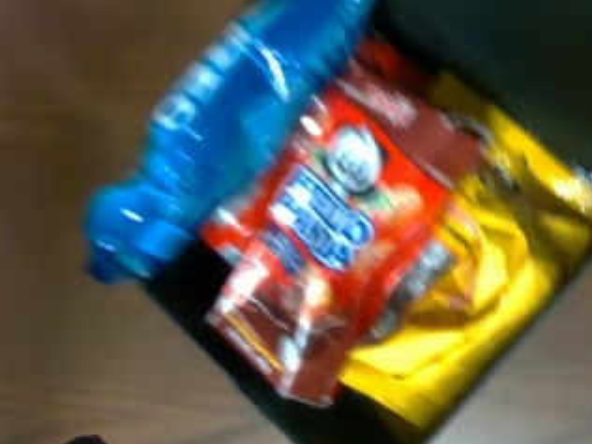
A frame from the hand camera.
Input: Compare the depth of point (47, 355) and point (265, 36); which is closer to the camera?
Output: point (265, 36)
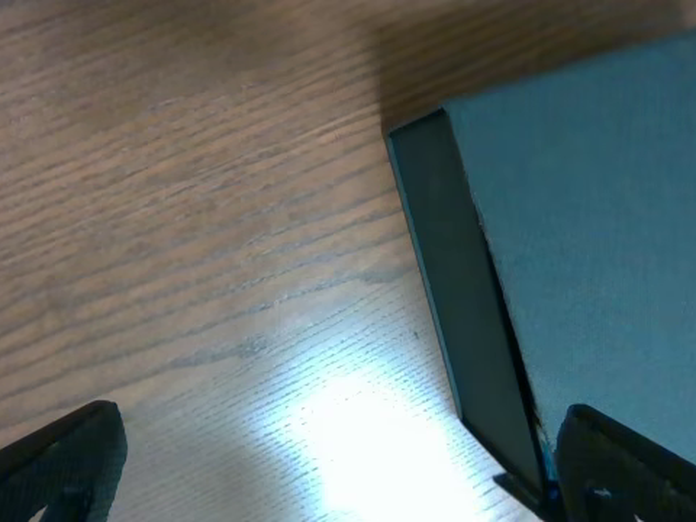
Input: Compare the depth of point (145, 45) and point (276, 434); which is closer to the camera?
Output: point (145, 45)
